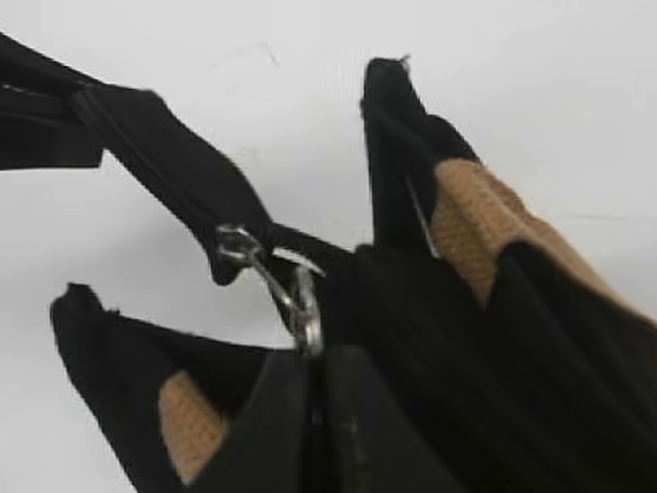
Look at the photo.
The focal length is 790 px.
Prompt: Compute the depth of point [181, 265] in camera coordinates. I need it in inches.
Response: 15.3 inches

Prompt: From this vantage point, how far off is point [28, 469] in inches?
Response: 14.1 inches

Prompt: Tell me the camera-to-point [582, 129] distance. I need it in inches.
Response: 14.3 inches

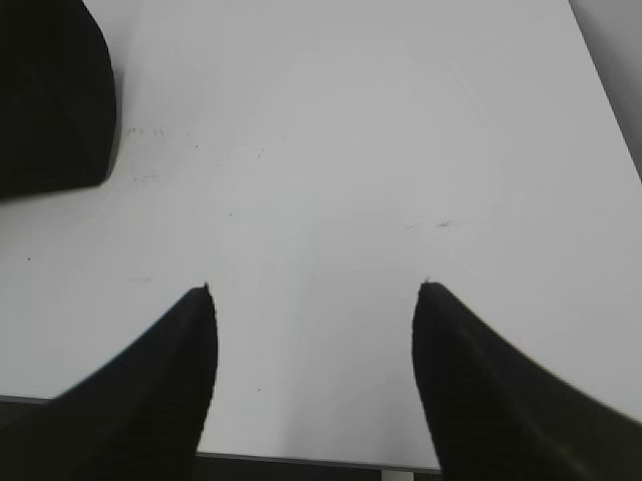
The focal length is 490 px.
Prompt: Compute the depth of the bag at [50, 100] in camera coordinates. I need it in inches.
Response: 13.7 inches

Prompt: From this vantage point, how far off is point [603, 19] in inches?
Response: 21.8 inches

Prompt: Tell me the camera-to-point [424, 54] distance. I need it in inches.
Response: 19.8 inches

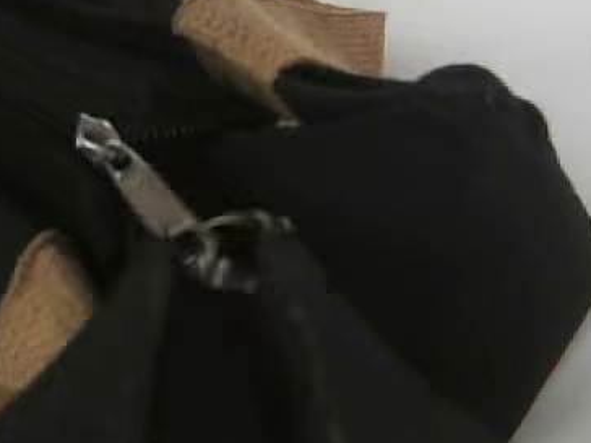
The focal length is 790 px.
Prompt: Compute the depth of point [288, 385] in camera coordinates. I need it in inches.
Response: 3.6 inches

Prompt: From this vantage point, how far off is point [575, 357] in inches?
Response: 10.7 inches

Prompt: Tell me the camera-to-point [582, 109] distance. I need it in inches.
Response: 11.4 inches

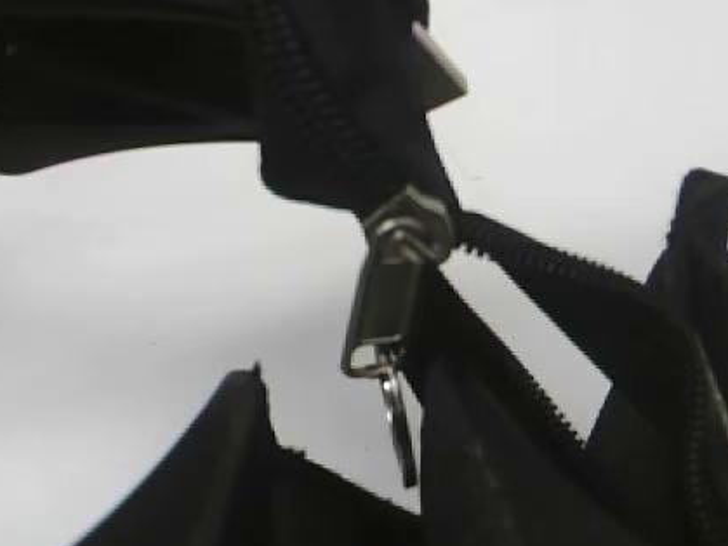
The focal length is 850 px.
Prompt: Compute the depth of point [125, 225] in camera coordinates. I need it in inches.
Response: 16.0 inches

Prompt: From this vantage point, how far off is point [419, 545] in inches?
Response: 4.8 inches

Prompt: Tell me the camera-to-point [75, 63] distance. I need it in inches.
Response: 5.3 inches

